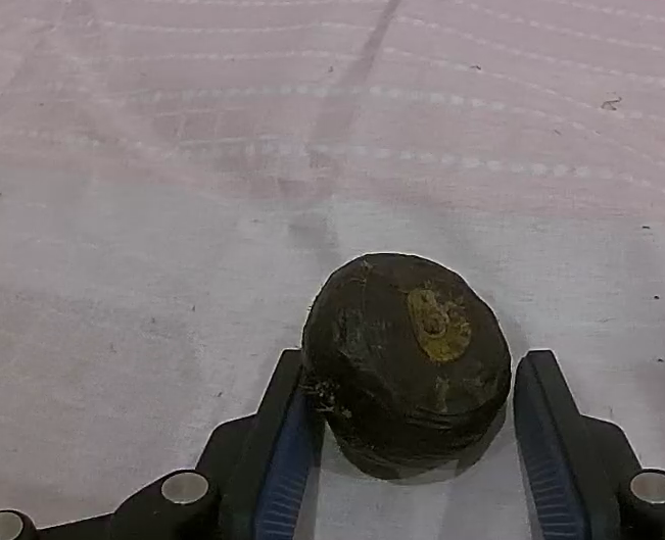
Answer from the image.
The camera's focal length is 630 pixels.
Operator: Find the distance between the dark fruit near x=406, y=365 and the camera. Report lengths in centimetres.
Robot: 10.3 centimetres, roughly.
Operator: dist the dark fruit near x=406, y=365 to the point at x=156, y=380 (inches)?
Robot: Just about 2.4 inches.
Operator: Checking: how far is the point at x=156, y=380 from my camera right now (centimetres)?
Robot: Estimated at 13.5 centimetres.
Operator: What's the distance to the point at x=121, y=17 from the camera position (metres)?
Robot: Approximately 0.221 metres.
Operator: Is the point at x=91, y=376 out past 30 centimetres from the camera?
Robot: no
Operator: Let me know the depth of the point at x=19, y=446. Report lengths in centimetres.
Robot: About 12.9 centimetres from the camera.
